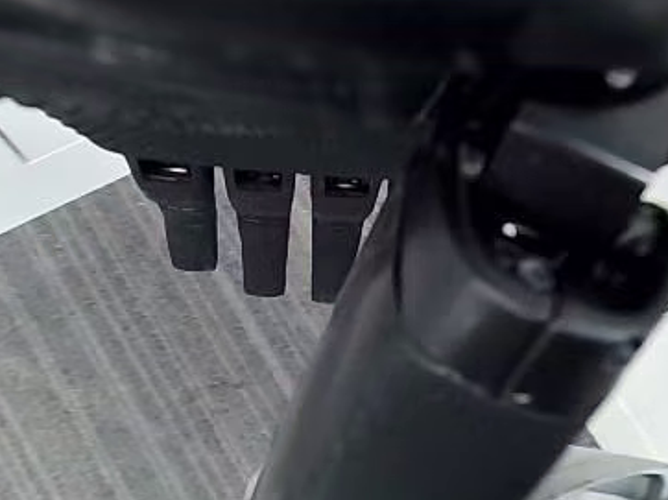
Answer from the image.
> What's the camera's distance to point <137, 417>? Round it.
It's 58 cm away.
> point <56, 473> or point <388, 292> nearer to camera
point <388, 292>
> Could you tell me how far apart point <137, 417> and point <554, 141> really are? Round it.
The distance is about 60 cm.
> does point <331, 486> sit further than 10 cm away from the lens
no
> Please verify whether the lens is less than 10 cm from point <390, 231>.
yes
